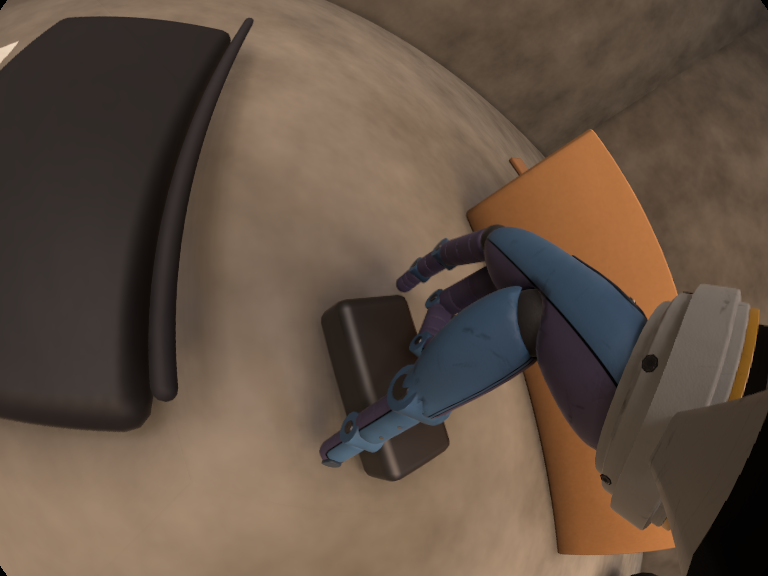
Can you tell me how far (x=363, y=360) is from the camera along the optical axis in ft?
0.531

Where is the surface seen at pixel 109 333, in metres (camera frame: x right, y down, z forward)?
(-0.120, 0.020, 0.083)

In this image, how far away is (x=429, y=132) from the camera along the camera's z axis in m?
0.456

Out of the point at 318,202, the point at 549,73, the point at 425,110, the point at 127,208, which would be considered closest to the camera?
the point at 127,208

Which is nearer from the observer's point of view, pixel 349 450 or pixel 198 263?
pixel 349 450

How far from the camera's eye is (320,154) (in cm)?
25.9

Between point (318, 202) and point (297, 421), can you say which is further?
point (318, 202)

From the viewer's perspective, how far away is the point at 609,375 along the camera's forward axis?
49mm

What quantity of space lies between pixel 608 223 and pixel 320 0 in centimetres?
97.0

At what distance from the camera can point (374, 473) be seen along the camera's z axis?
0.152 metres

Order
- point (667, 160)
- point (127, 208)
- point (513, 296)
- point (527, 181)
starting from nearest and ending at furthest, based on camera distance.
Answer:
point (513, 296) → point (127, 208) → point (527, 181) → point (667, 160)

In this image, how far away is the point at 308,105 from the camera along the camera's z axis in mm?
281

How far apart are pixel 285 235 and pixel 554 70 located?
64.95 inches

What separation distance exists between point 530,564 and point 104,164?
572 millimetres

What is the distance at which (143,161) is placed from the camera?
11.4 cm

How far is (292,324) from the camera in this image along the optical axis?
180 millimetres

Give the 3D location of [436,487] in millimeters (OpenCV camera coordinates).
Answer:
(43, 164, 192)

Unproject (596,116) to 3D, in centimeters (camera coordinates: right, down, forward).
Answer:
(149.8, -120.9, 136.1)

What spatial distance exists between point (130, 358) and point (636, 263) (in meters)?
0.407

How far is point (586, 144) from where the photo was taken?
0.808ft

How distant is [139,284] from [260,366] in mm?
85

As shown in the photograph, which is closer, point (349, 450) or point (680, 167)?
point (349, 450)

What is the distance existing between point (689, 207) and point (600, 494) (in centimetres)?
206.5
